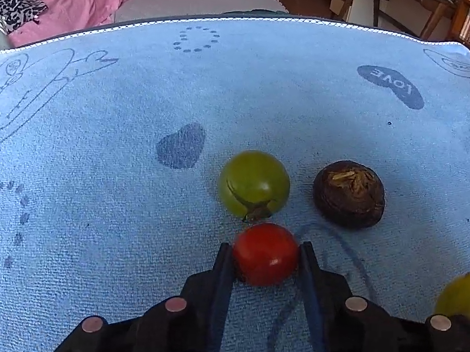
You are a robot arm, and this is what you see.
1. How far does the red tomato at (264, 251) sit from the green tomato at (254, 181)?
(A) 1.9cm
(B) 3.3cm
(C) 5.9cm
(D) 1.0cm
B
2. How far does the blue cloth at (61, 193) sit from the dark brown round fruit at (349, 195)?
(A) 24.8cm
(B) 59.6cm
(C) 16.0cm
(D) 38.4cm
C
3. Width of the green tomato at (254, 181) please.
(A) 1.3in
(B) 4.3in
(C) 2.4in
A
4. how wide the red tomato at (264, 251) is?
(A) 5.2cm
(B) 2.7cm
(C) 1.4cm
B
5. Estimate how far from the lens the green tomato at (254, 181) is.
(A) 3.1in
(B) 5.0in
B
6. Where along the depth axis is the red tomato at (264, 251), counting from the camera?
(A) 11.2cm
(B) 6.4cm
A
